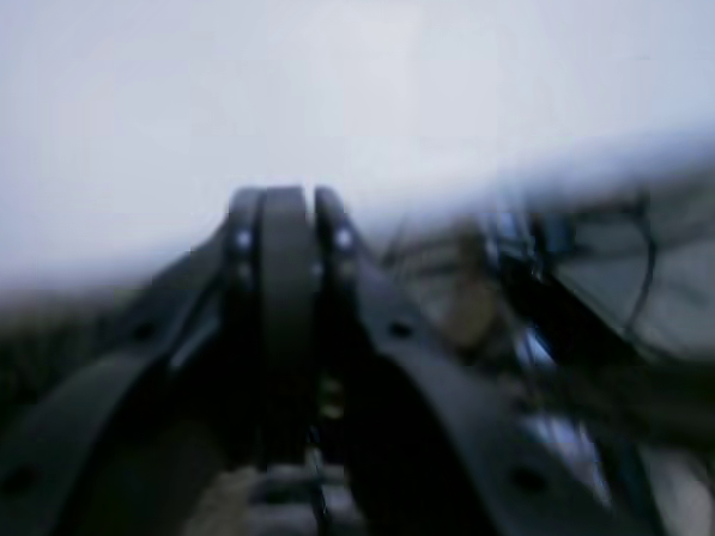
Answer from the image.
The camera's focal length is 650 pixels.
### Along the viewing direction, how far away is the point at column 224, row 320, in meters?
0.092 meters

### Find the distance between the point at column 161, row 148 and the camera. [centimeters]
17.8 centimeters

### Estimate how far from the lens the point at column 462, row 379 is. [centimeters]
8.0 centimeters

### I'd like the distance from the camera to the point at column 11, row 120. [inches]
7.1 inches

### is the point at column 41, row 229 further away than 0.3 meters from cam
no

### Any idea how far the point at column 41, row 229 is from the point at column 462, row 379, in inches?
5.6 inches

